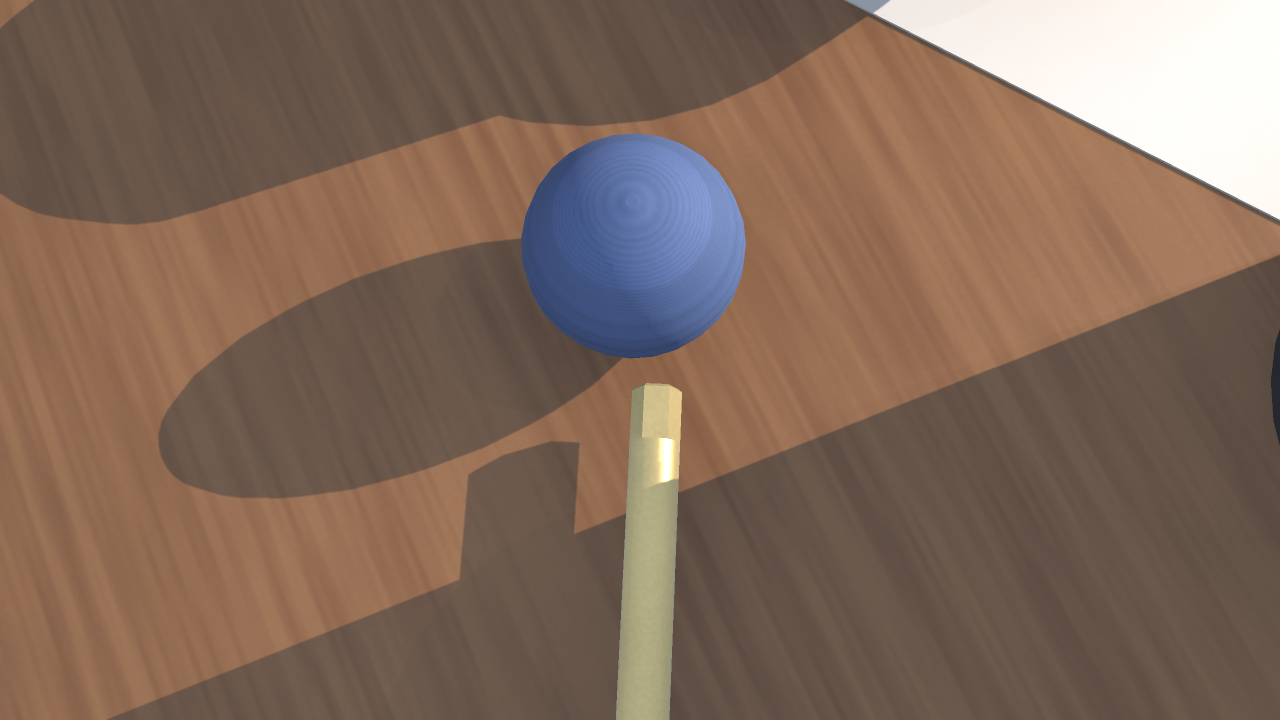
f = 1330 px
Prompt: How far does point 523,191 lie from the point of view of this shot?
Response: 26.3 cm.

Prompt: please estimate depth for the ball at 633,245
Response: 21.8 cm.

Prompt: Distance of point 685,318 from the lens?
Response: 22.6 cm.

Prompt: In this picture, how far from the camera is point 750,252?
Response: 25.9 cm.

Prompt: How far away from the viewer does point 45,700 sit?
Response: 23.6 cm.

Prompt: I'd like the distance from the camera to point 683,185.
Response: 22.2 cm.

